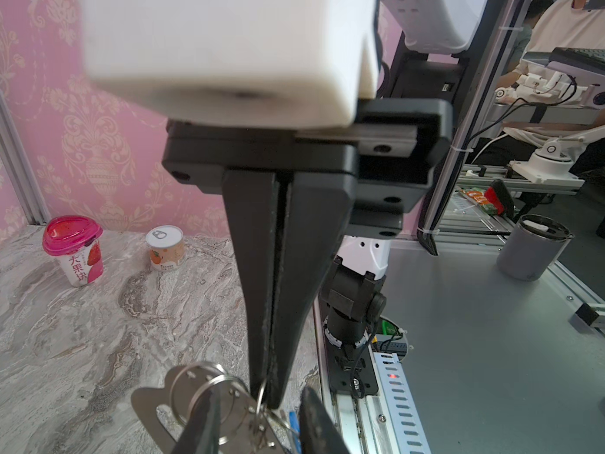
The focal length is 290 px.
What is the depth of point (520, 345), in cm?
50.4
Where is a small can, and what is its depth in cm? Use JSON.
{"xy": [166, 244], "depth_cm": 59.7}
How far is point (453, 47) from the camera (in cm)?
26.2
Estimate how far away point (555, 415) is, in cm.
41.3
